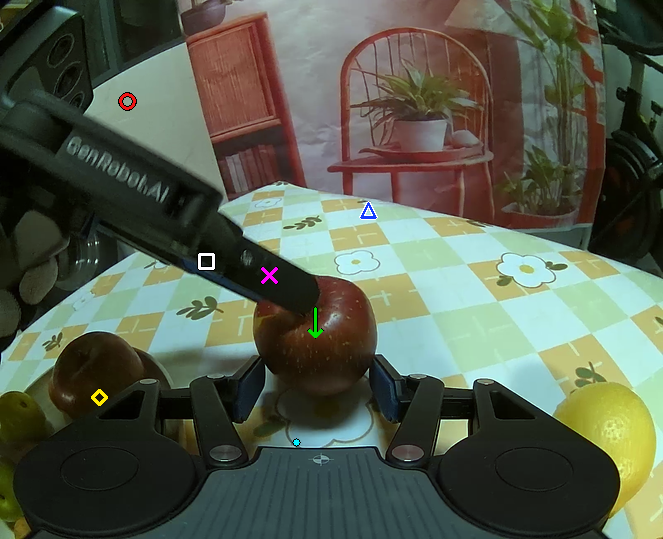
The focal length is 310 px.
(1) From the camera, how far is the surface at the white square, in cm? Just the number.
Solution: 10.2
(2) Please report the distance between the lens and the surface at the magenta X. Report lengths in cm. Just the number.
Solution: 11.8
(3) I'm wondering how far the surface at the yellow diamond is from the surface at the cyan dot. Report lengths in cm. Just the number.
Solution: 10.5
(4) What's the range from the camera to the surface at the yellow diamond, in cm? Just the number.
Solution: 12.2
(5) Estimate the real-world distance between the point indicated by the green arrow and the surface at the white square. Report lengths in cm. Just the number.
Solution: 5.0
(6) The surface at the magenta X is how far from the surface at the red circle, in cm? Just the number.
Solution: 119.4
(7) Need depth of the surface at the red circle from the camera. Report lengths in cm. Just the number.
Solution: 81.9
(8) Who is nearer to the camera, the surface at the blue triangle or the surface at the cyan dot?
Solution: surface at the cyan dot
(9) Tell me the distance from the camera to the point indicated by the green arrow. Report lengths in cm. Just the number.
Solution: 12.0
